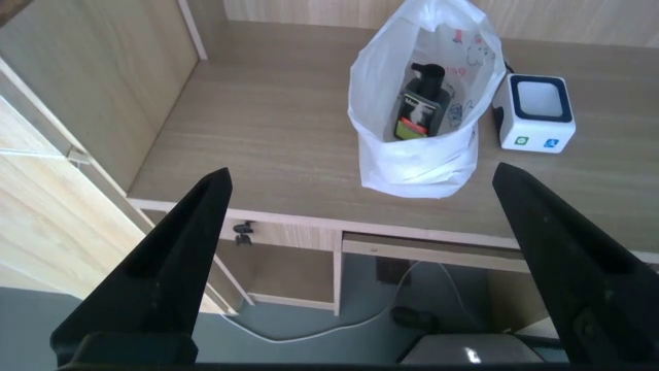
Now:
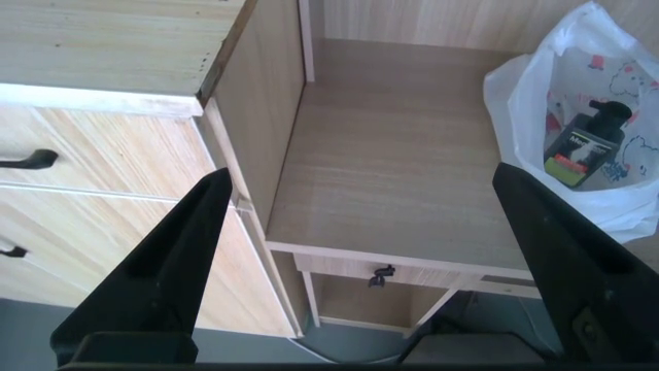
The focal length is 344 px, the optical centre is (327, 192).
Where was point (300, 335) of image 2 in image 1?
[231, 312]
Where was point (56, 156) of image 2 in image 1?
out of view
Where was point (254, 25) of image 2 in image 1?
out of view
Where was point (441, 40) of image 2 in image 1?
[335, 21]
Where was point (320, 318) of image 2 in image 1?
[251, 296]
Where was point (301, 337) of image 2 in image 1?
[234, 314]
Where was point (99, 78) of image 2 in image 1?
out of view
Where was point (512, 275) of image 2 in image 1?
[352, 228]
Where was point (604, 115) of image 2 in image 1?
[425, 77]
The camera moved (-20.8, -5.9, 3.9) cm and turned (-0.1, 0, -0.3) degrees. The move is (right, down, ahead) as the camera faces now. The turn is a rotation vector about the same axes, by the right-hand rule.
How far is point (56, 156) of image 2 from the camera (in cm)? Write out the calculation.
Same point in image 1: out of view, so can't triangulate
Depth: about 31.8 cm
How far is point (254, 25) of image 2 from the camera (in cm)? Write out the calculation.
Same point in image 1: out of view, so can't triangulate
Depth: about 33.2 cm
